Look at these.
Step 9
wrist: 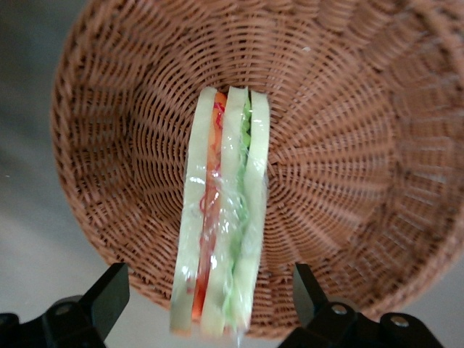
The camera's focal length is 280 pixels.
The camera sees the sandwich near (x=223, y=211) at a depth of 6.3 inches.
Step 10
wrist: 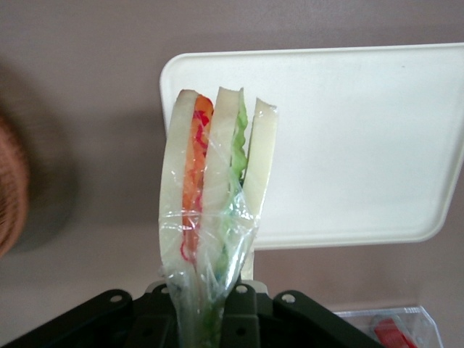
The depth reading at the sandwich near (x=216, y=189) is 4.7 inches.
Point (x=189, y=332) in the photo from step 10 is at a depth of 4.2 inches.
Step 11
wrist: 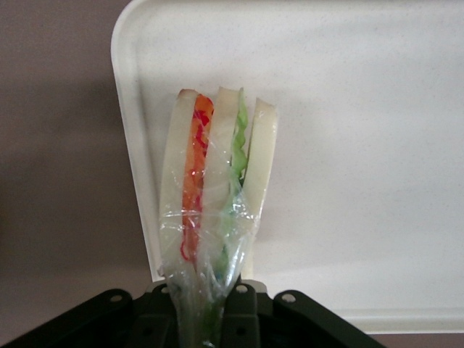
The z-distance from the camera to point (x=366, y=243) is 8.9 inches.
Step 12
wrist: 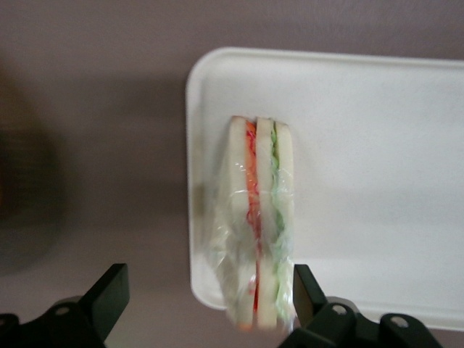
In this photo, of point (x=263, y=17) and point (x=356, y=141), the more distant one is point (x=356, y=141).
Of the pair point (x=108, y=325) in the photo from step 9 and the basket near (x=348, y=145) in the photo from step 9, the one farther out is the basket near (x=348, y=145) in the photo from step 9.
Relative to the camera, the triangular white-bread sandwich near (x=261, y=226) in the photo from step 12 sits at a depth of 7.6 inches.
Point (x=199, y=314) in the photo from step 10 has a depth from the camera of 4.2 inches.
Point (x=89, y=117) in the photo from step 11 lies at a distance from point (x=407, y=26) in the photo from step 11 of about 8.0 inches.
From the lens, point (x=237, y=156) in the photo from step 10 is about 5.1 inches away.
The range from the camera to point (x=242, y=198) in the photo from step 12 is 7.8 inches.
